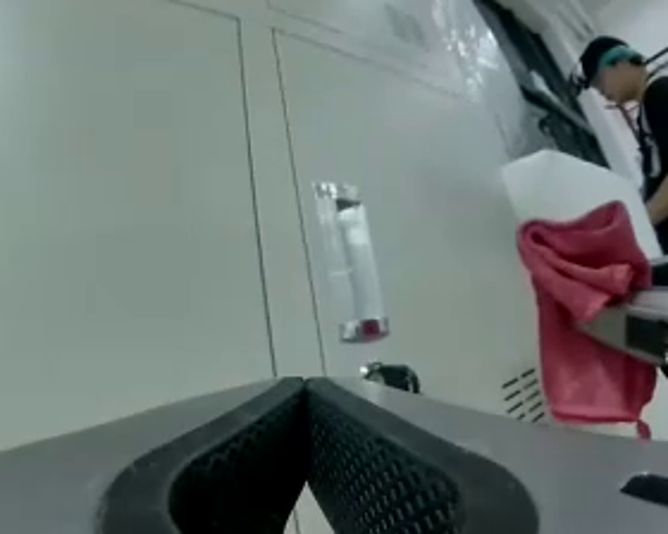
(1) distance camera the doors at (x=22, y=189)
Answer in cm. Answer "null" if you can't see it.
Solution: 13.4
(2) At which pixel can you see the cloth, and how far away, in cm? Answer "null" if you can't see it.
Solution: (x=588, y=311), 18.4 cm
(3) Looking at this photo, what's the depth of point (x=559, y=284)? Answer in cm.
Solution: 19.2
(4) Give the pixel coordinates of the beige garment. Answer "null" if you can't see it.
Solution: null
